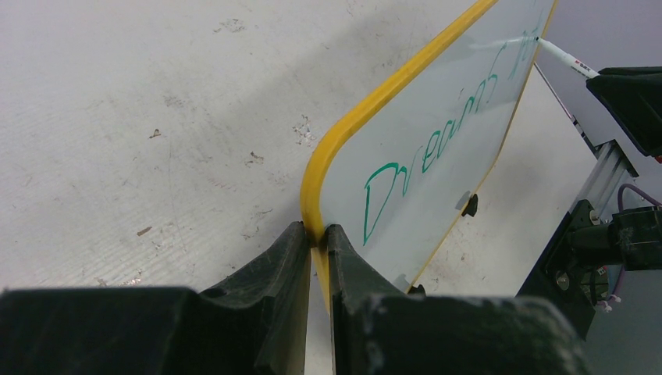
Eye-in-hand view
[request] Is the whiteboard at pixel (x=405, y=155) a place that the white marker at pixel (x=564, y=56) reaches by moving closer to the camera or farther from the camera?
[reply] Closer.
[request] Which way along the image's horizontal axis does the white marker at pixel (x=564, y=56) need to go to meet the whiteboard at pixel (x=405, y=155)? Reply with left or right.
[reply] Left.
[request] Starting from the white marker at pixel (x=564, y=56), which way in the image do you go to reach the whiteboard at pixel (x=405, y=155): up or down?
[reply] Down.
